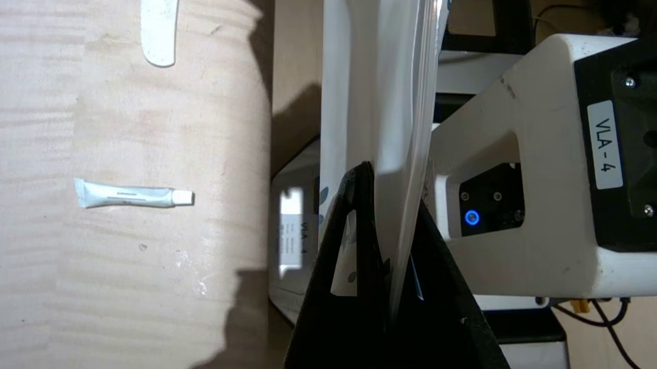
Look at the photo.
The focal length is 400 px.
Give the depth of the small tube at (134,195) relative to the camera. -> About 26.5 centimeters from the camera.
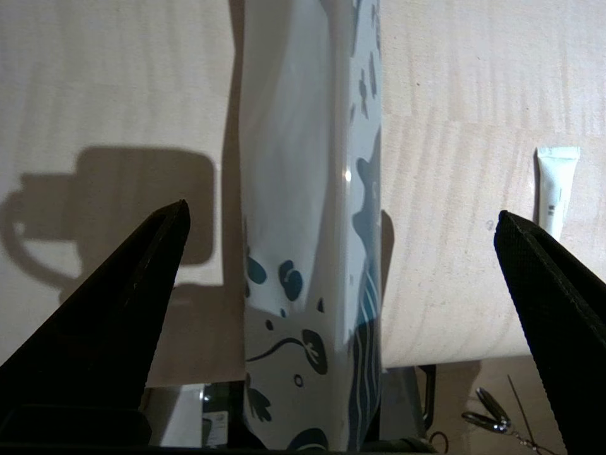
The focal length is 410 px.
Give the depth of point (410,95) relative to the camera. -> About 18.7 centimeters from the camera.
